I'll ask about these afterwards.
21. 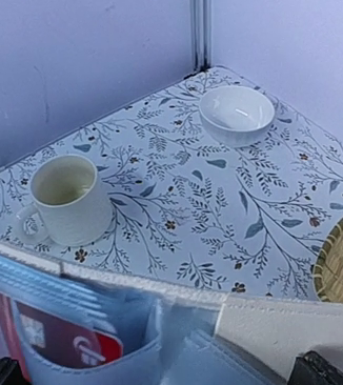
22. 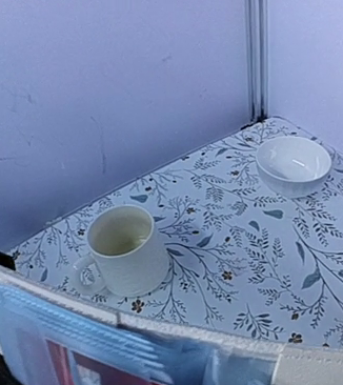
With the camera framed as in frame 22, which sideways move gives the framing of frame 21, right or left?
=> right
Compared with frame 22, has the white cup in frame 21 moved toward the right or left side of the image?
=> left
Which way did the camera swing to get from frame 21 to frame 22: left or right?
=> left
